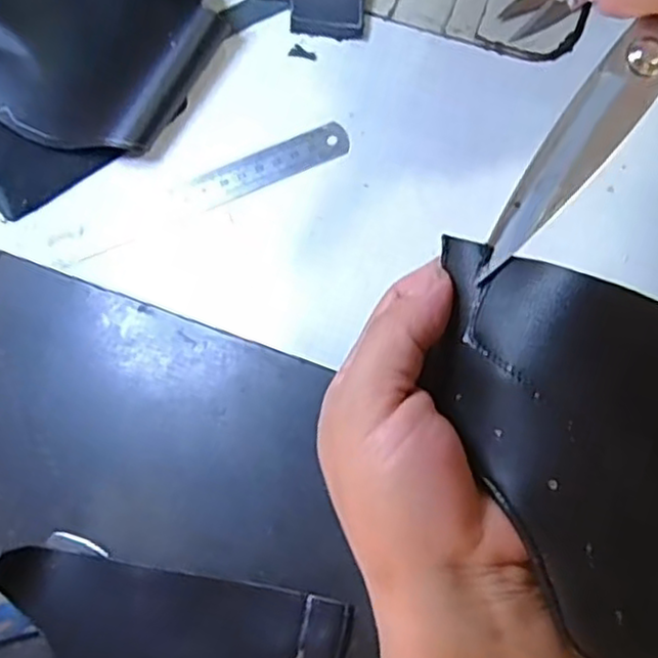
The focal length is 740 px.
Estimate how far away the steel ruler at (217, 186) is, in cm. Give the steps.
Edge pixels: (54, 256), (348, 134)
True size ≈ 16.9 cm
Apparent size = sqrt((348 - 54)^2 + (256 - 134)^2) = 318 px
Distance = focal length * true size / apparent size = 740 * 16.9 / 318 = 39.3 cm
